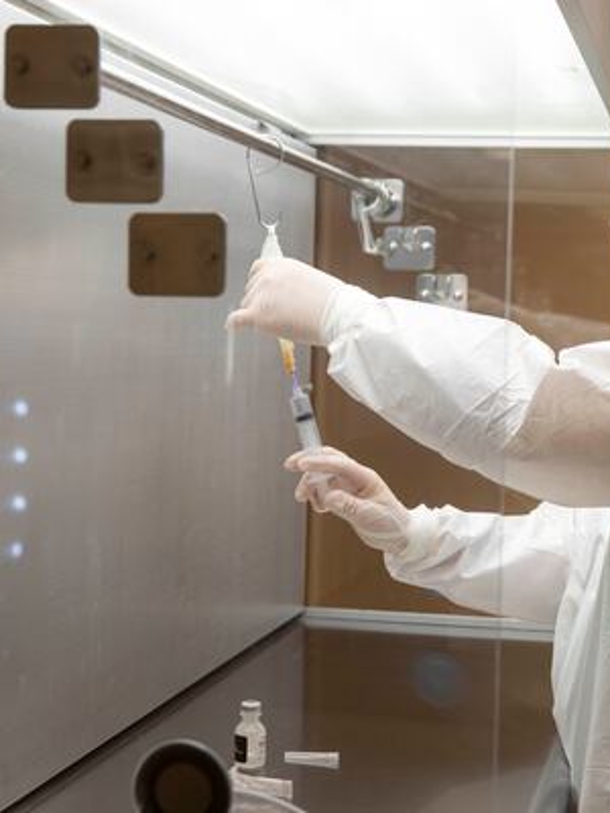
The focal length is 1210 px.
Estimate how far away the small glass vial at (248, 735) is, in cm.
82.7
